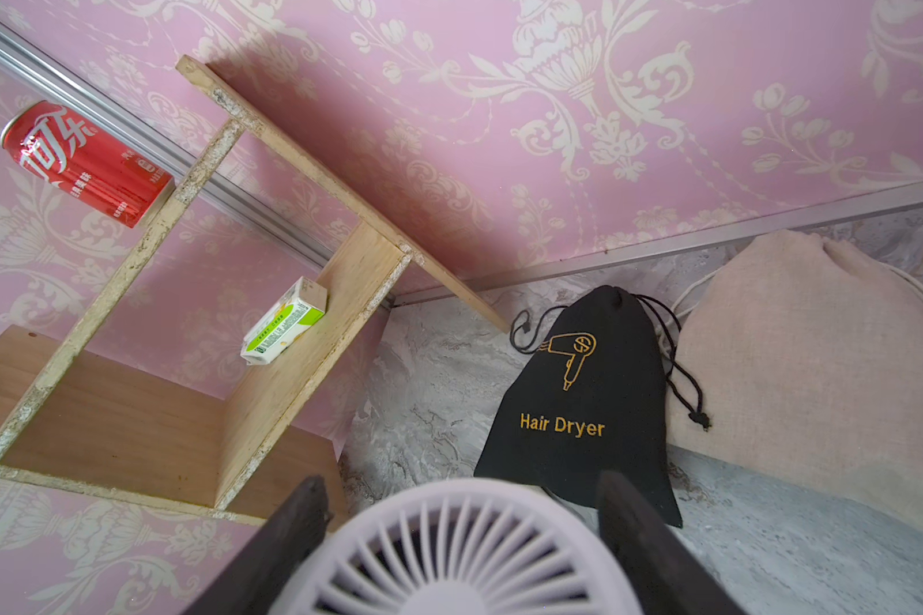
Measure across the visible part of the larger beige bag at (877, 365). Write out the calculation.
True size ~ 15.1 cm
Edge pixels: (829, 493), (908, 285)
Apparent size = sqrt((908 - 829)**2 + (493 - 285)**2) = 222 px
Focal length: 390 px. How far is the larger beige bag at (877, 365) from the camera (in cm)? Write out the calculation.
Distance from the camera = focal length * true size / apparent size = 390 * 15.1 / 222 = 26.5 cm
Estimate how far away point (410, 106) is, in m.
0.448
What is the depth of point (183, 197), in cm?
34.9
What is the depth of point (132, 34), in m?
0.470
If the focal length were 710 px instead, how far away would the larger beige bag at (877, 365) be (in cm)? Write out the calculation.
Distance from the camera = focal length * true size / apparent size = 710 * 15.1 / 222 = 48.3 cm
